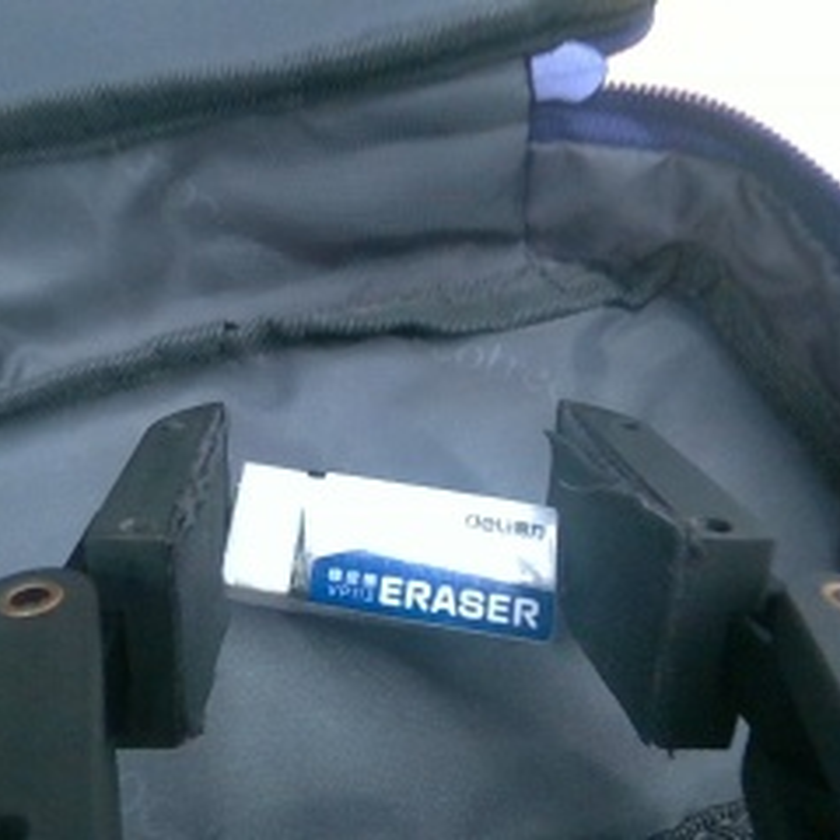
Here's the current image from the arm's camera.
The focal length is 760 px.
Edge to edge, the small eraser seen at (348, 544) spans 1.6 cm.
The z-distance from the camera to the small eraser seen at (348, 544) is 8.8 cm.
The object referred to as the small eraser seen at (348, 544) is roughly 3.8 cm long.
